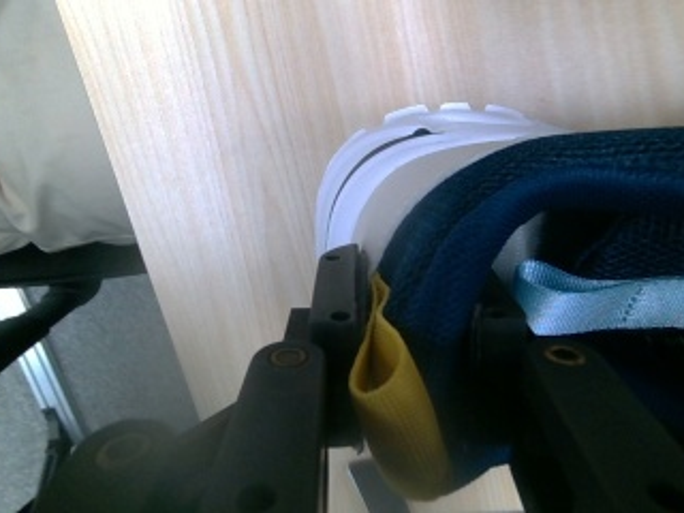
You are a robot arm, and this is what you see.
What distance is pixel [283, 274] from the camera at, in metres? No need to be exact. About 0.21 m.
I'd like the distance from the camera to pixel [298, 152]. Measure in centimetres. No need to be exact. About 20 cm.
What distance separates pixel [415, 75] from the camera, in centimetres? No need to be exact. About 18 cm.
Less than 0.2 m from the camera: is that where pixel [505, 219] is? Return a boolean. True
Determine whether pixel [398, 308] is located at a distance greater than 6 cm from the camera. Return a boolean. True
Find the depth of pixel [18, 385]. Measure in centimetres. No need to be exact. About 110 cm.
